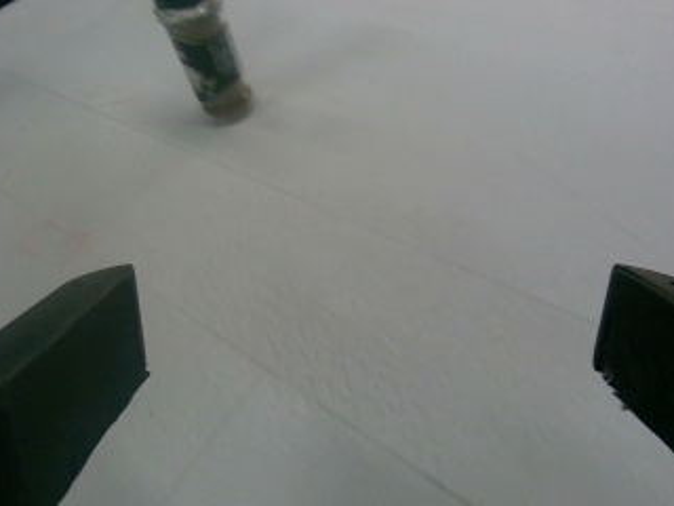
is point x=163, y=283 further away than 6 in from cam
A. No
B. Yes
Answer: B.
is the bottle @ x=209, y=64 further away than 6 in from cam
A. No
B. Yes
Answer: B.
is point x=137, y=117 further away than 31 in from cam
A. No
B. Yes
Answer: A.
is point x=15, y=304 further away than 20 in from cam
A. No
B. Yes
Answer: A.
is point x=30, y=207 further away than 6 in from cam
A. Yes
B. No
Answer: A.
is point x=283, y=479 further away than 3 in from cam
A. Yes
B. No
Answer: A.
